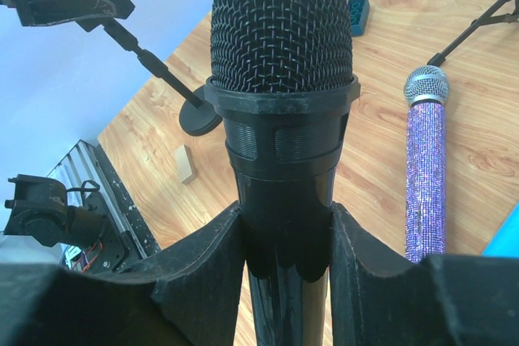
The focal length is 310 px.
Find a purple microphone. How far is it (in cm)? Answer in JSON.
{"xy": [426, 87], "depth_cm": 34.9}
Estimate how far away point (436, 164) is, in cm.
32.0
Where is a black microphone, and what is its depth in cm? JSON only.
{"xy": [280, 91], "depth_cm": 8.9}
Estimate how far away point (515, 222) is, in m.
0.272
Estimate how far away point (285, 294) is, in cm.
12.8
